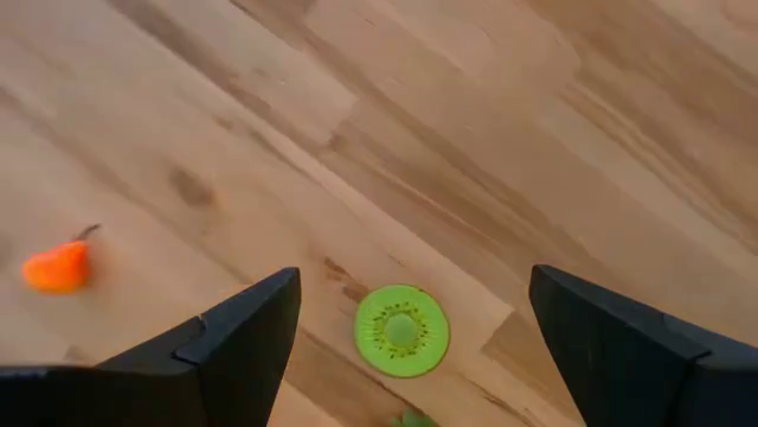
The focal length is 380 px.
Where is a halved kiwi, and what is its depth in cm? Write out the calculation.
Position in the image: (400, 320)
Endpoints: (354, 330), (449, 330)
Size in pixels = 449 - 354 = 95 px
Physical size ≈ 4.9 cm
Distance = focal length * physical size / size in pixels = 380 * 4.9 / 95 = 19.6 cm
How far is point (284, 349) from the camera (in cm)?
9.2
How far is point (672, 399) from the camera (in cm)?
6.1
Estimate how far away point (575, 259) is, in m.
0.21
